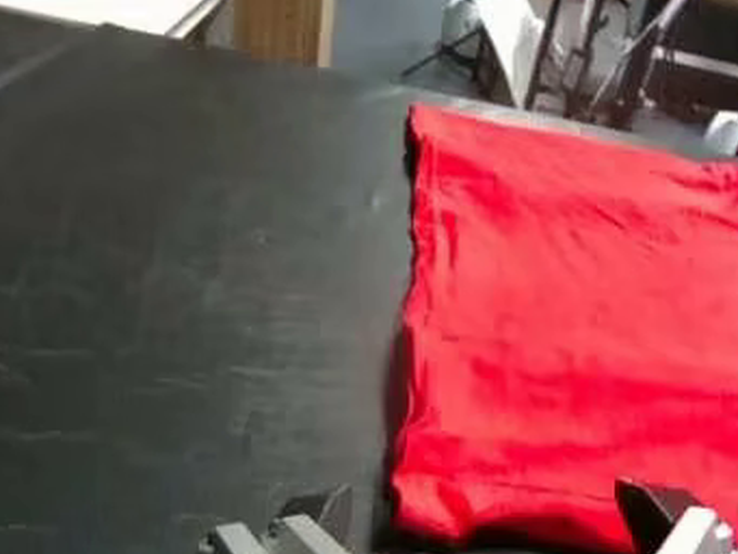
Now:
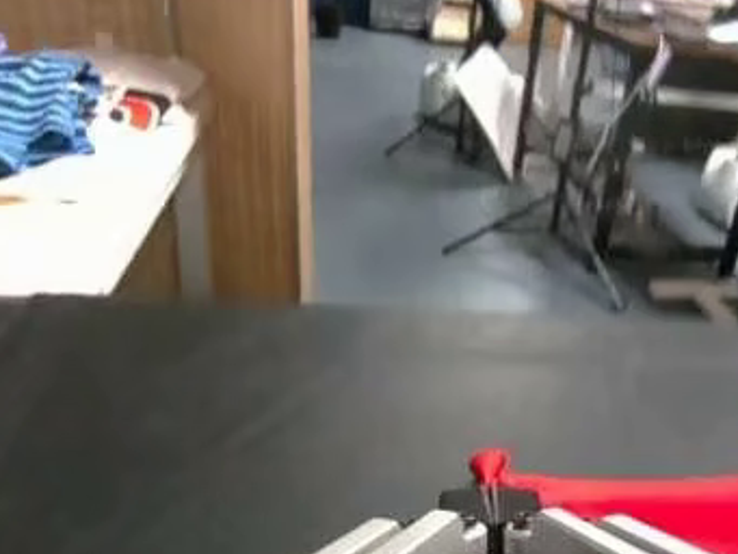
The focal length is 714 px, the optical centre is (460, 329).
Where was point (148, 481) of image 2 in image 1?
[192, 130]
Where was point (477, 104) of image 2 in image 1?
[496, 35]
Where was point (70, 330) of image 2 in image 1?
[131, 48]
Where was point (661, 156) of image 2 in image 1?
[667, 114]
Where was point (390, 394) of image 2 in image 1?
[382, 124]
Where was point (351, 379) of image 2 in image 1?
[352, 112]
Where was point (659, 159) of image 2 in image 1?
[665, 116]
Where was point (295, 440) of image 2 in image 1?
[304, 132]
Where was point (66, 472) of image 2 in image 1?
[130, 115]
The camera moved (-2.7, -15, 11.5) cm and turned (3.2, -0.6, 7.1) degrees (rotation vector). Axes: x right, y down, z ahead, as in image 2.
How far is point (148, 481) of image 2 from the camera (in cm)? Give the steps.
Same point in image 1: (192, 130)
Lens distortion: small
With the camera's turn undone = (192, 130) rotated by (-3.2, 0.6, -7.1) degrees = (184, 206)
Parallax in y = 206 - 481 = -275 px
Pixels from centre = 206 - 329 = -123 px
Depth = (focal length * move down - pixels from centre * move ahead) / parallax = (714 * (-15) - (-123) * 11.5) / (-275) = (-10710 - (-1414.5)) / (-275) = -9295.5 / (-275) = 33.8 cm
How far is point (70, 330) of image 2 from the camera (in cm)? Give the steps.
Same point in image 1: (131, 48)
Lens distortion: small
With the camera's turn undone = (131, 48) rotated by (-3.2, 0.6, -7.1) degrees = (117, 135)
Parallax in y = 135 - 330 = -195 px
Pixels from centre = 135 - 329 = -194 px
Depth = (focal length * move down - pixels from centre * move ahead) / parallax = (714 * (-15) - (-194) * 11.5) / (-195) = (-10710 - (-2231)) / (-195) = -8479 / (-195) = 43.5 cm
